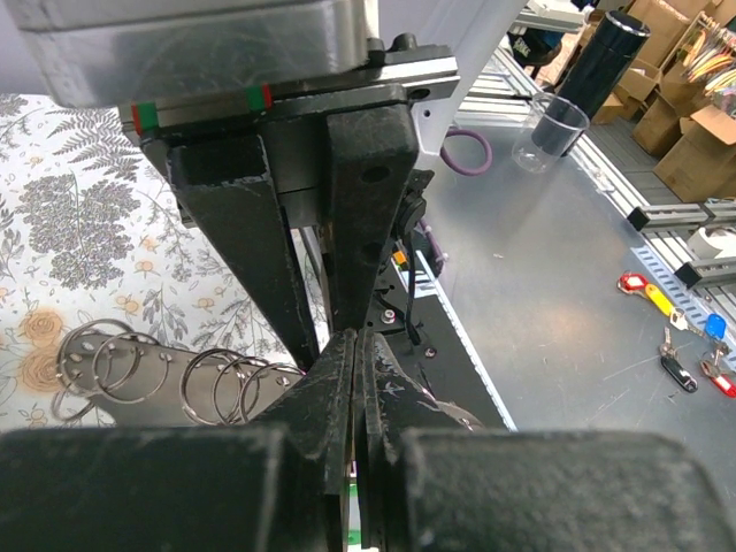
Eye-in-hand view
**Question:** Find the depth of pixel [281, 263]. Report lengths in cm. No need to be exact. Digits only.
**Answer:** 14

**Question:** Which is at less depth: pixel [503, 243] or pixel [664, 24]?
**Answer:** pixel [503, 243]

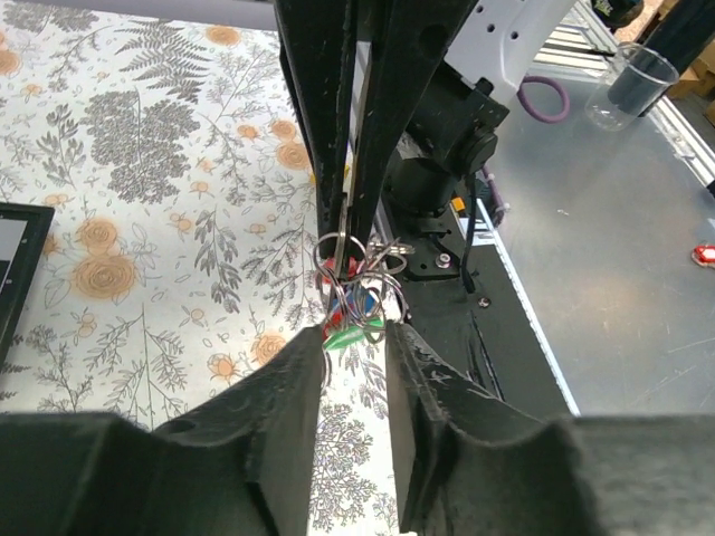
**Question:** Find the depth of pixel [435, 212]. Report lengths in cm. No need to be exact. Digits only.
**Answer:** 47

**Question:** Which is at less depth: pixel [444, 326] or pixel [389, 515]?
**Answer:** pixel [389, 515]

